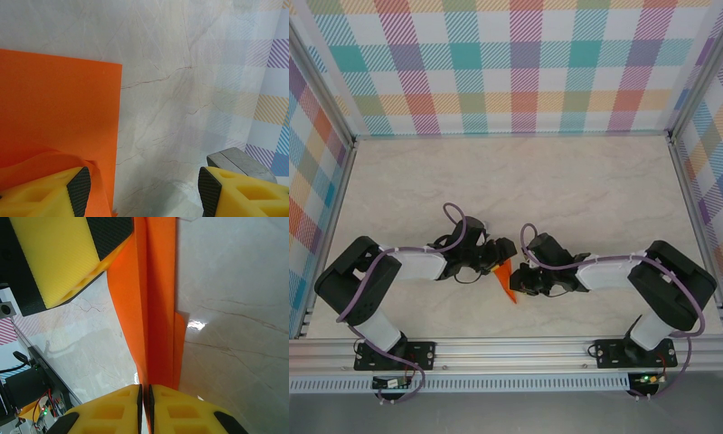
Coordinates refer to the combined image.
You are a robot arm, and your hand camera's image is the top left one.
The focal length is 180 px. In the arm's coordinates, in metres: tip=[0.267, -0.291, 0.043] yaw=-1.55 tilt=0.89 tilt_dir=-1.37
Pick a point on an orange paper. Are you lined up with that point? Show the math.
Orange paper: pixel (58, 113)
Where the gripper would land if lowered straight down: (110, 158)
Gap right in the picture ≈ -0.027 m
Gap up in the picture ≈ 0.037 m
Picture right, in the arm's axes = (cos(yaw), sin(yaw)) = (cos(-1.55), sin(-1.55)) = (0.021, -1.000)
Picture up, in the arm's axes = (-sin(yaw), cos(yaw)) = (1.000, 0.021)
Move = gap right × picture right + gap up × picture up = -0.027 × (0.021, -1.000) + 0.037 × (1.000, 0.021) = (0.036, 0.028) m
Goal = tip + move = (0.267, -0.291) + (0.036, 0.028) = (0.303, -0.263) m
Distance to move = √(0.036² + 0.028²) = 0.046 m
Lined up (within 0.02 m)? 0.046 ≥ 0.02, so no
